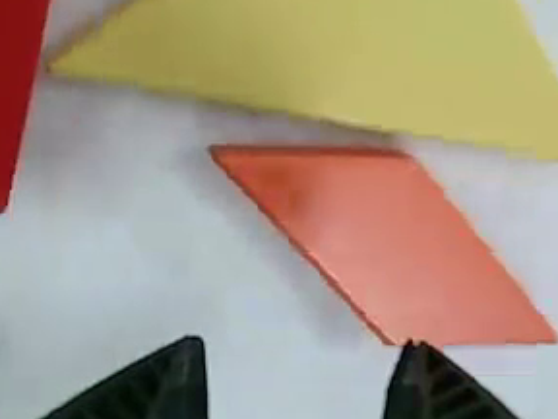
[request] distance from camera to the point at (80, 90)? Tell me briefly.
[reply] Roughly 14.4 centimetres.
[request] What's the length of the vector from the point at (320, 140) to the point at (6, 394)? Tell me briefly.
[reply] Around 7.4 centimetres, point to point.
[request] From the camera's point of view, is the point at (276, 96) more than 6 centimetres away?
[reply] yes
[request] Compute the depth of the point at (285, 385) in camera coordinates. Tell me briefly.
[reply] Close to 17.2 centimetres.
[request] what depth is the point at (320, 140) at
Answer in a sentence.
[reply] I'd say 15.7 centimetres.
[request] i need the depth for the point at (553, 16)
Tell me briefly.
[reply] Approximately 16.0 centimetres.
